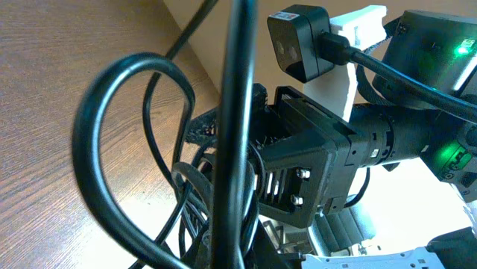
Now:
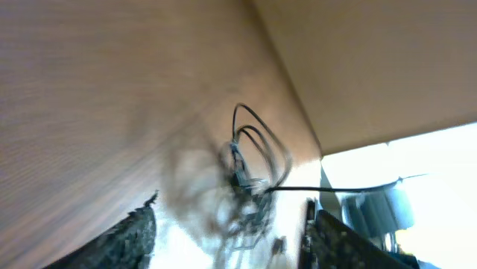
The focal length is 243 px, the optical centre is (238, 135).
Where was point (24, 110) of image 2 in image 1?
out of view
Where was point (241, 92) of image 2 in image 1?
[159, 123]
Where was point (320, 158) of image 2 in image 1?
hidden
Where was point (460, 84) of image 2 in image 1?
hidden
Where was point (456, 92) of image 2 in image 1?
hidden
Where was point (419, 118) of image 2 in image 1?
hidden
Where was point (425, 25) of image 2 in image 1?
hidden
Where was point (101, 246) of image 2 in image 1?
on the gripper
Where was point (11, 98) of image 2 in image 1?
out of view
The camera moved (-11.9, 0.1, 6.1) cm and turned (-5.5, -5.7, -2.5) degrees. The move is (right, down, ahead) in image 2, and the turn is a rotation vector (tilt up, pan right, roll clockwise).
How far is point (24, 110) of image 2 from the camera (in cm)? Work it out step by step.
Match in image 1: out of view, so can't triangulate
Depth ~ 16.0 cm
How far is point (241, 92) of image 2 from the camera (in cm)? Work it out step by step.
Match in image 1: (159, 123)
Lens distortion: small
Without the rotation = (159, 123) rotated by (5.5, 5.7, 2.5) degrees = (185, 97)
Shift in x = 185 - 241 = -56 px
Pixels from centre = 185 - 238 = -53 px
Depth = (focal length * move right - pixels from centre * move ahead) / shift = (243 * (-11.9) - (-53) * 6.1) / (-56) = (-2891.7 - (-323.3)) / (-56) = -2568.4 / (-56) = 45.9 cm
